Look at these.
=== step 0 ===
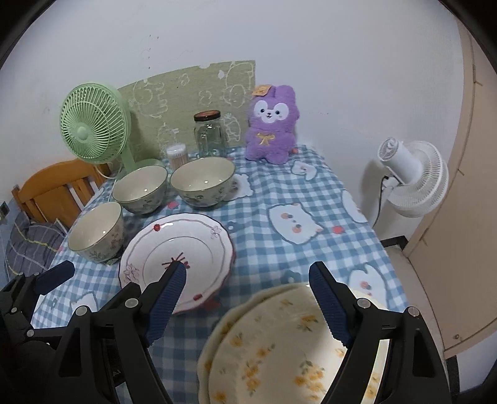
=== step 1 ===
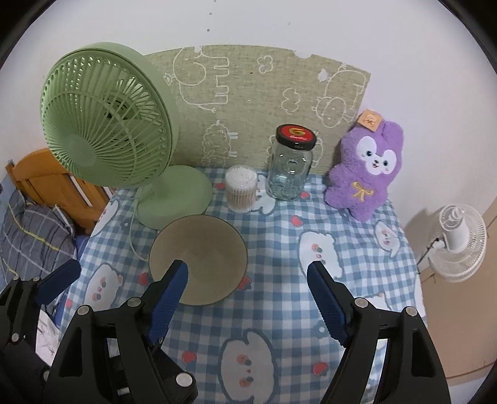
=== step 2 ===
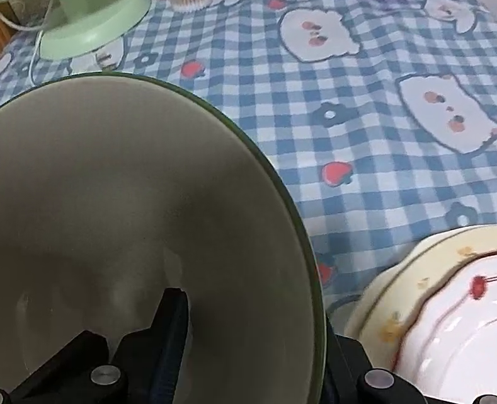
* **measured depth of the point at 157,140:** 0.10 meters.
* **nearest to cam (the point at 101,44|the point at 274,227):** The point at 274,227.
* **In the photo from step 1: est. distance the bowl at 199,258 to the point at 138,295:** 0.12 meters.
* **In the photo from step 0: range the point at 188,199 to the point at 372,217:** 0.65 meters.
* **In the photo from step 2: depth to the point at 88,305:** 0.13 meters.
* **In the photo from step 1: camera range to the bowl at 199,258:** 0.27 meters.
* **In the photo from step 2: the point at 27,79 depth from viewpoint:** 0.42 meters.
